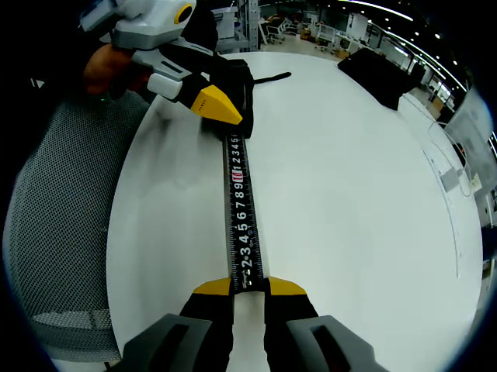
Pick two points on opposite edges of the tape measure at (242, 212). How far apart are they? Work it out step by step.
True size ~ 2.1 cm
Edges: (227, 214), (254, 211)
Size in the image = sqrt((254 - 227)**2 + (214 - 211)**2) = 27 px
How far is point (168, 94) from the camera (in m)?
0.120
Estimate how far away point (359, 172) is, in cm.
16.9
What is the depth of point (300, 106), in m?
0.219
